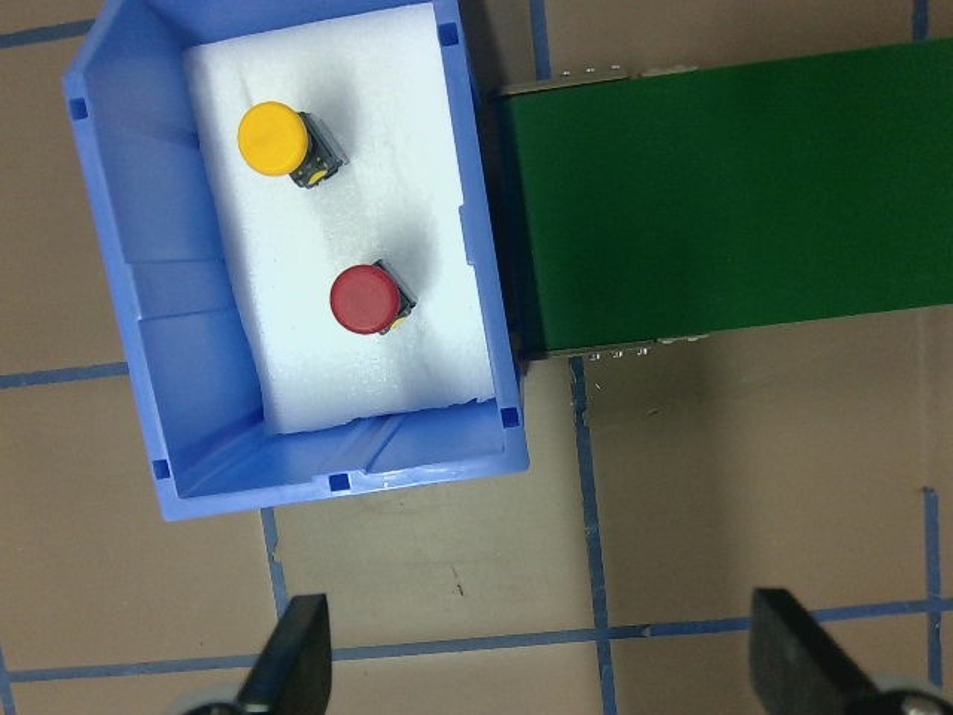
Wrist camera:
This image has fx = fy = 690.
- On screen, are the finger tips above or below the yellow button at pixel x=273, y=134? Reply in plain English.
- In the photo, the finger tips are below the yellow button at pixel x=273, y=134.
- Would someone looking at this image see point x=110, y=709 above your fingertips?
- No.
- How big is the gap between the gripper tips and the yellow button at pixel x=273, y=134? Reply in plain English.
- 11.8 in.
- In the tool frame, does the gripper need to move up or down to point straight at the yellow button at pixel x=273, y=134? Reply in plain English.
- Move up.
